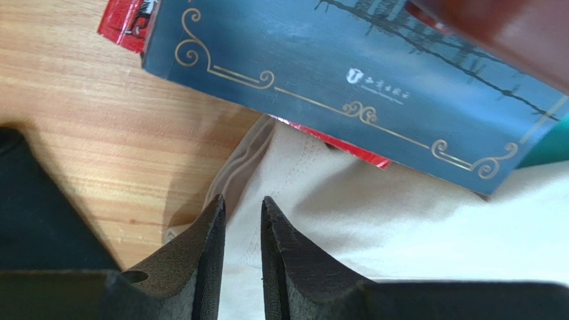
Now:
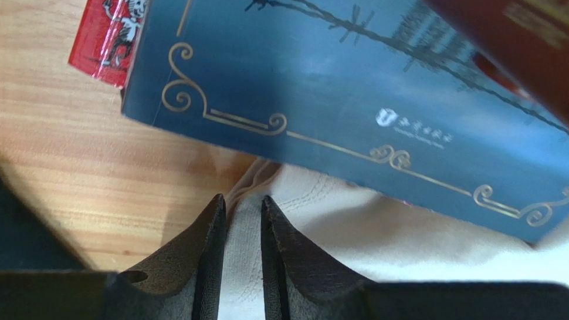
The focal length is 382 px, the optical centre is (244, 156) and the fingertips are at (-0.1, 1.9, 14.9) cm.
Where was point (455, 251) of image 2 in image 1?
[422, 208]
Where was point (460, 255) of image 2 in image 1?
[426, 210]
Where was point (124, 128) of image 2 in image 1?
[137, 98]
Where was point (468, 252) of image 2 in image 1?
[433, 207]
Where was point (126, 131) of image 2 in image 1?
[138, 101]
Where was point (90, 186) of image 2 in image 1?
[104, 153]
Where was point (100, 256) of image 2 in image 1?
[108, 224]
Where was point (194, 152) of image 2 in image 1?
[196, 122]
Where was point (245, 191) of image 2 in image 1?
[240, 163]
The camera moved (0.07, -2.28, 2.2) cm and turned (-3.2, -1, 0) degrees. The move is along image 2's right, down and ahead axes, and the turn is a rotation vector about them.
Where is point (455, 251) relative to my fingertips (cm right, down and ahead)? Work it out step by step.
Same point in image 1: (422, 208)
Lens distortion: small
Corrected for the turn = (422, 208) rotated by (3.2, 1, 0) degrees = (429, 187)
Disparity in y = 187 - 251 = -64 px
Pixels from centre = 187 - 156 = 31 px
Depth = (focal length · move down - pixels from centre · move ahead) / disparity = (382 · (-2.28) - 31 · 2.2) / (-64) = (-870.96 - 68.2) / (-64) = -939.16 / (-64) = 14.7 cm
Right of the camera = (x - centre x) · depth / focal length = (455 - 244) · 14.7 / 382 = 8.1 cm
Down from the camera = (y - centre y) · depth / focal length = (251 - 156) · 14.7 / 382 = 3.7 cm
Offset = (right, down, depth) - fingertips = (8.1, 3.7, 14.7) - (-0.1, 1.9, 14.9) = (8.2, 1.8, -0.2) cm
Is that point where the fingertips would close? no
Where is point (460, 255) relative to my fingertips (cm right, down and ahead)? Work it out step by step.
Same point in image 1: (426, 210)
Lens distortion: small
Corrected for the turn = (426, 210) rotated by (3.2, 1, 0) degrees = (433, 189)
Disparity in y = 189 - 255 = -66 px
Pixels from centre = 189 - 156 = 33 px
Depth = (focal length · move down - pixels from centre · move ahead) / disparity = (382 · (-2.28) - 33 · 2.2) / (-66) = (-870.96 - 72.6) / (-66) = -943.56 / (-66) = 14.3 cm
Right of the camera = (x - centre x) · depth / focal length = (460 - 244) · 14.3 / 382 = 8.1 cm
Down from the camera = (y - centre y) · depth / focal length = (255 - 156) · 14.3 / 382 = 3.7 cm
Offset = (right, down, depth) - fingertips = (8.1, 3.7, 14.3) - (-0.1, 1.9, 14.9) = (8.2, 1.8, -0.6) cm
Is that point where the fingertips would close? no
